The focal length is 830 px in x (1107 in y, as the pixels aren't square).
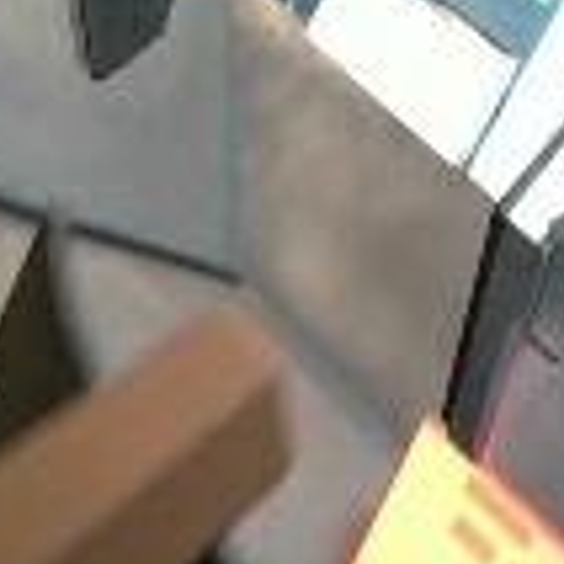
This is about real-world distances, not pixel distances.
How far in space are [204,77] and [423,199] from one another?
0.176 metres

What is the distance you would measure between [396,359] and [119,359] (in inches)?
10.70

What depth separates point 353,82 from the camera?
64.9 centimetres

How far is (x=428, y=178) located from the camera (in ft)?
2.019

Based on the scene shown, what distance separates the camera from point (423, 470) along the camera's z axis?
351 millimetres

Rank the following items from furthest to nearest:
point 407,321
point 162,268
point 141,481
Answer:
1. point 407,321
2. point 162,268
3. point 141,481

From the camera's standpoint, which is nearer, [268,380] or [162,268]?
[268,380]

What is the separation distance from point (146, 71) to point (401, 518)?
1.118 ft

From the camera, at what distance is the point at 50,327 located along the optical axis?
186 millimetres

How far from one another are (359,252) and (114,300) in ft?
0.796

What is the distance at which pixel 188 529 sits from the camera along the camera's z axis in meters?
0.143

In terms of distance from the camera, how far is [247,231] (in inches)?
25.65

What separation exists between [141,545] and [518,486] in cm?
45.9

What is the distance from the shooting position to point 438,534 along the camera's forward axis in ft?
0.988

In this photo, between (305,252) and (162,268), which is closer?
(162,268)

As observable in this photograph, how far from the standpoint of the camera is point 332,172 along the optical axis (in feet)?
2.098

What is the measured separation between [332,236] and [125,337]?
0.859ft

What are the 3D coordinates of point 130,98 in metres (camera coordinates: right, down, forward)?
(-0.097, -0.087, 0.530)

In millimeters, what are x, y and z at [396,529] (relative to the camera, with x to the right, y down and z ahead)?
(38, 62, 276)

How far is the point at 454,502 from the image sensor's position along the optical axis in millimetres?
349

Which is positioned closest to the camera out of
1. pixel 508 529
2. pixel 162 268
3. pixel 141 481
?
pixel 141 481

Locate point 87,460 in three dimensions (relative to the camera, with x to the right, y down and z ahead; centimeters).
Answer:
(-3.2, 2.2, 13.4)
